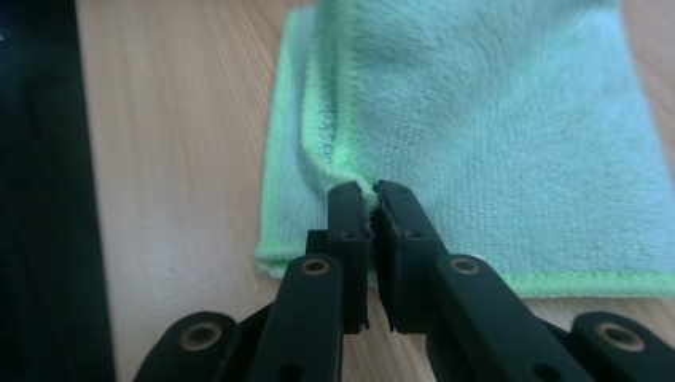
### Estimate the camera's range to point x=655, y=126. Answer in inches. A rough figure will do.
5 inches

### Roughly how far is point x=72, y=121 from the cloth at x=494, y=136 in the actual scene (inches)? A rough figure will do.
7 inches

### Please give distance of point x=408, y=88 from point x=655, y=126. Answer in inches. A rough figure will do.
3 inches

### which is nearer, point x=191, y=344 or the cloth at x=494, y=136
point x=191, y=344

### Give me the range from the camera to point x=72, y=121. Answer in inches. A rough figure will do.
6 inches

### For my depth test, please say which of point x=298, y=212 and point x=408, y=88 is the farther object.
point x=408, y=88

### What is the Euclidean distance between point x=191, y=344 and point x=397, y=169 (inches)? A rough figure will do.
3 inches

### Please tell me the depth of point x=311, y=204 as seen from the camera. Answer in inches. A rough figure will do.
4 inches

